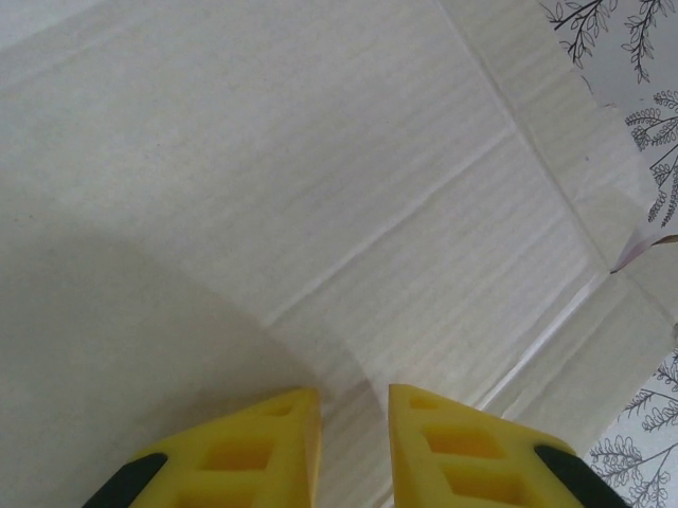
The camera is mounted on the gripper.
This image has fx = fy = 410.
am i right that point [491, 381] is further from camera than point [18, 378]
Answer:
yes
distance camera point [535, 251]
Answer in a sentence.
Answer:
It's roughly 11.8 cm from the lens.
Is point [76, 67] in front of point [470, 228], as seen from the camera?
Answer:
yes
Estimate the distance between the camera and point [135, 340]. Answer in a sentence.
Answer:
Its depth is about 8.7 cm.
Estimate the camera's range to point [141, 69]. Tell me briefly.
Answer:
Depth: 9.2 cm.
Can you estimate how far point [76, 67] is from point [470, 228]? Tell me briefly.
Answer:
Roughly 10.1 cm.
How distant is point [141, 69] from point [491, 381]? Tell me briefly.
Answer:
11.5 cm
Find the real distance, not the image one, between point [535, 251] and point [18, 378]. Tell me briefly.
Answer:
~12.7 cm
